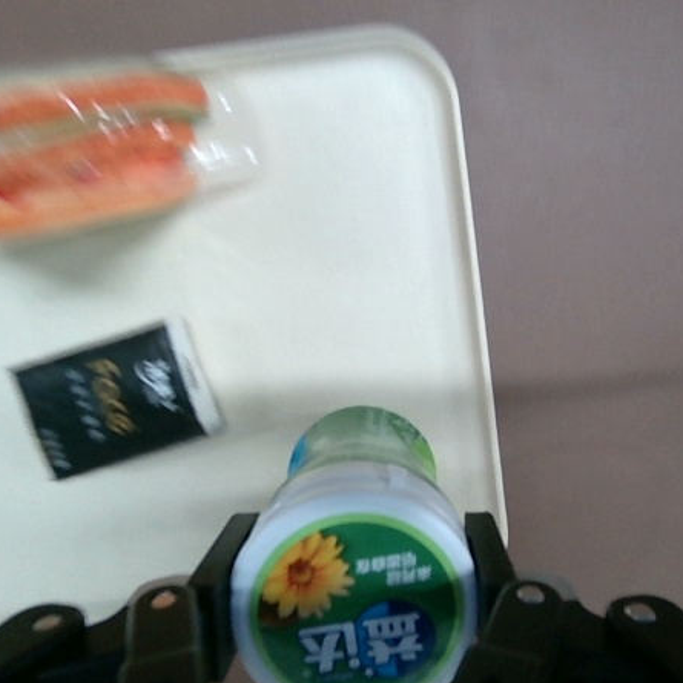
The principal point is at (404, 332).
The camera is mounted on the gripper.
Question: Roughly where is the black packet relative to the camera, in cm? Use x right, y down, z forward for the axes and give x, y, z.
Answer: (-12.2, 2.9, 25.2)

